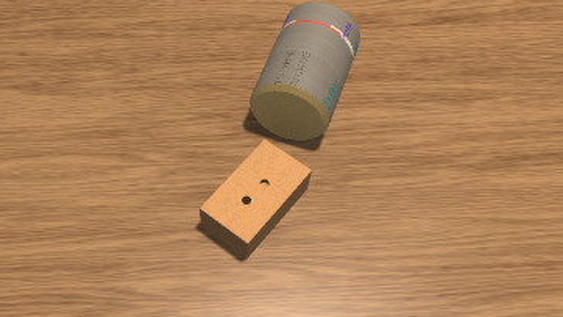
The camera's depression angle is 57 degrees.
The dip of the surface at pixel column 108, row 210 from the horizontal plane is 0 degrees.
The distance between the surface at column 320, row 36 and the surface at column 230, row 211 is 17.6 centimetres.
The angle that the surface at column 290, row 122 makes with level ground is 90 degrees.
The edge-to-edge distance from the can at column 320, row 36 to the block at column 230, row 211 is 2.7 centimetres.
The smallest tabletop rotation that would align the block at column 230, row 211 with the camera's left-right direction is 54 degrees.
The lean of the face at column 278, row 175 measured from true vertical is 90 degrees.
